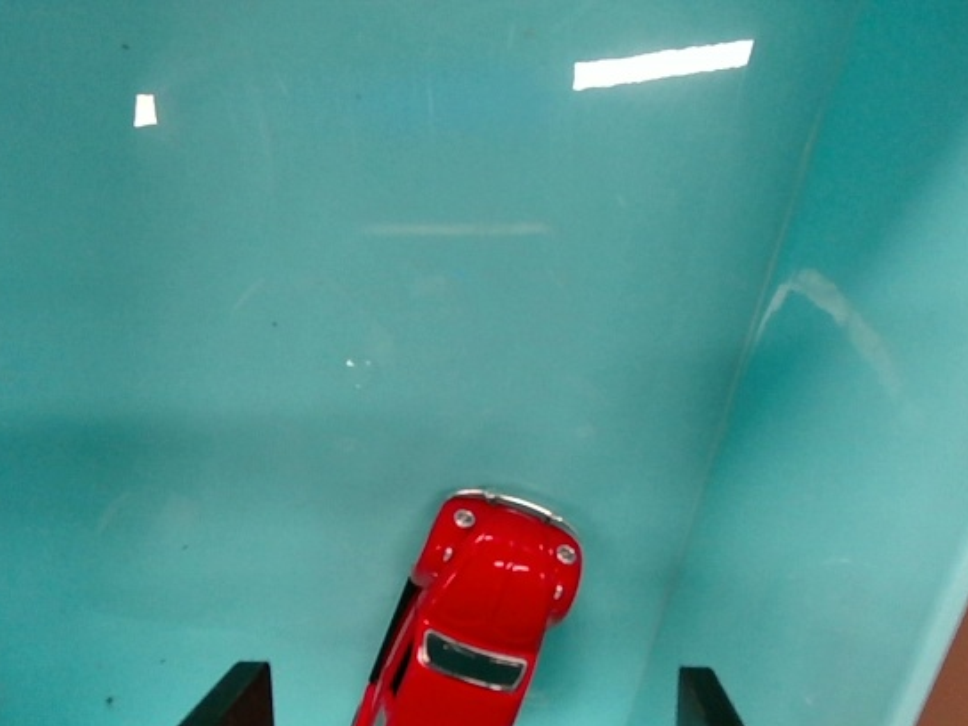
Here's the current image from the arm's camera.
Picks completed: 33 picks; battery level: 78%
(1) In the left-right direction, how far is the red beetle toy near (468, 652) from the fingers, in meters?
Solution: left: 0.005m
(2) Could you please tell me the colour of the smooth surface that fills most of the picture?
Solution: Teal, or blue-green
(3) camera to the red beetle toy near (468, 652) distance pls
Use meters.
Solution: about 0.194m
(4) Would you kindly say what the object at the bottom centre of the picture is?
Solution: A toy car
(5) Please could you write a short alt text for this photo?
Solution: A shiny toy car sits in a smooth bin between the dark tips of a gripper.
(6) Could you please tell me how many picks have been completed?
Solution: 33 picks have been completed.
